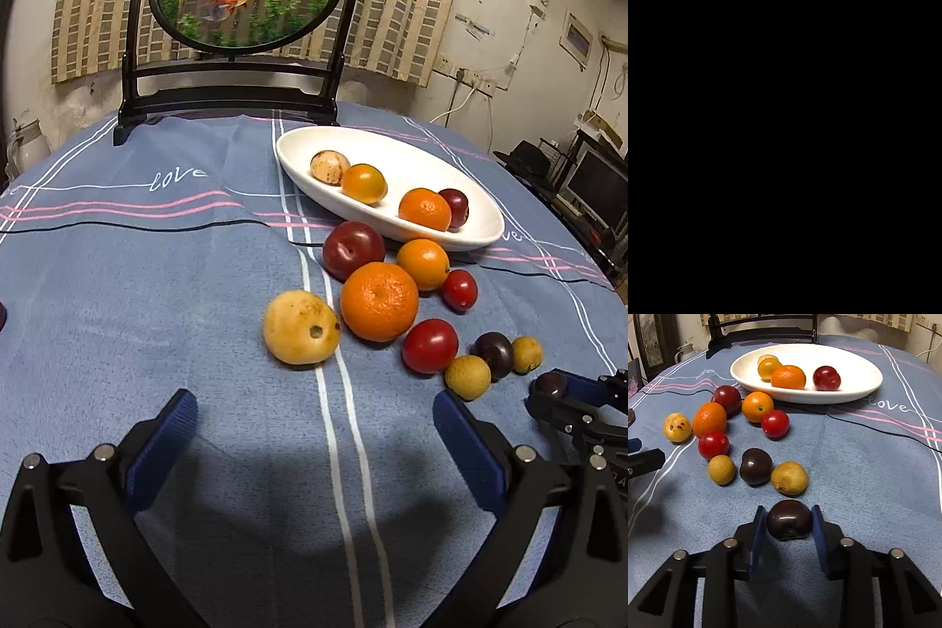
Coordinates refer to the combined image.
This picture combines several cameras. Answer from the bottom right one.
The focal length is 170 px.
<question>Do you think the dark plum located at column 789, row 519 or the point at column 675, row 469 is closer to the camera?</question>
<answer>the dark plum located at column 789, row 519</answer>
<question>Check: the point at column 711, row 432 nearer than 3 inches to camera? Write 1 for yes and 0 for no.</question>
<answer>0</answer>
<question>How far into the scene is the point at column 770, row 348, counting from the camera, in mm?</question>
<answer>302 millimetres</answer>
